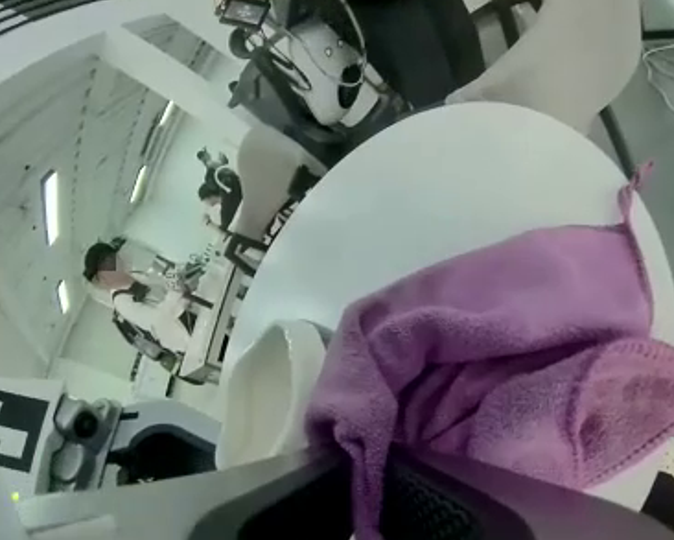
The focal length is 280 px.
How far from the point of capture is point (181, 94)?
7.973 ft

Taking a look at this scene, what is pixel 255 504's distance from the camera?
2.34 inches

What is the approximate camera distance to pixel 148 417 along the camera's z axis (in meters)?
0.156

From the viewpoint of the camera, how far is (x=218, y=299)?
1.701 meters

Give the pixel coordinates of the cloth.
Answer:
[520, 356]

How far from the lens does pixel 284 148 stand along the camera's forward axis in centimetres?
101.4
